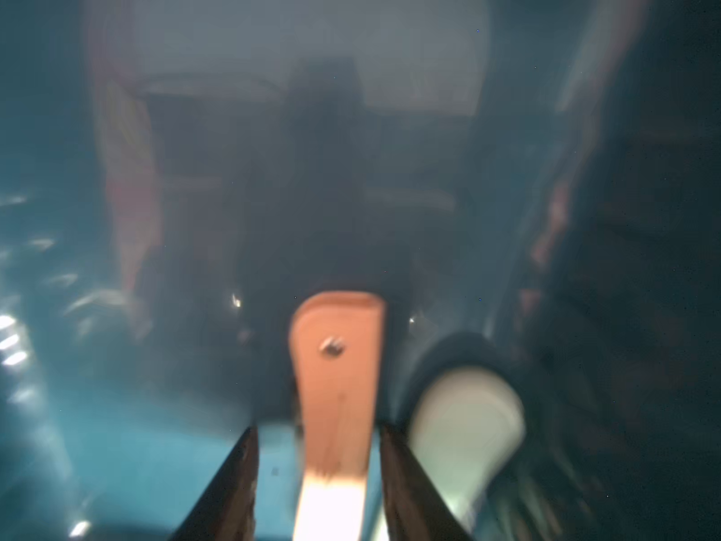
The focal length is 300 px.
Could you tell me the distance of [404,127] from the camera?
61 mm

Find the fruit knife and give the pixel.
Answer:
[336,375]

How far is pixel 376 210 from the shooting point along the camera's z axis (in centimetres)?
6.8

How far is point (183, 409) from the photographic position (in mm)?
85

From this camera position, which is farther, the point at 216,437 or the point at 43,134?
the point at 216,437

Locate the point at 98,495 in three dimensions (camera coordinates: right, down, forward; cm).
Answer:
(-9.2, 7.4, 9.6)

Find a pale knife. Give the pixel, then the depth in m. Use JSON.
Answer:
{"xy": [467, 411], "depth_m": 0.086}

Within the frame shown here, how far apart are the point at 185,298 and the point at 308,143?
0.05 metres

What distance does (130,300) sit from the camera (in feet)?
0.23

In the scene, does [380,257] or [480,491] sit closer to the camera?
[380,257]

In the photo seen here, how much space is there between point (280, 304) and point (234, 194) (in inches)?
1.07

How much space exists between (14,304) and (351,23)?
10.1 cm

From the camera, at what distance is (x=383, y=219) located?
6.9 cm

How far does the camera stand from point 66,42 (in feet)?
0.16

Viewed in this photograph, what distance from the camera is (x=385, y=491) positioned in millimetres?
88

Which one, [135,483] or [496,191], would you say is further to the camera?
[135,483]

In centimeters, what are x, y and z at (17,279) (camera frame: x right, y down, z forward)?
(-8.5, 0.2, 6.5)

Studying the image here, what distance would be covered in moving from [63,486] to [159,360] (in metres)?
0.06

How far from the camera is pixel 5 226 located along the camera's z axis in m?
0.06
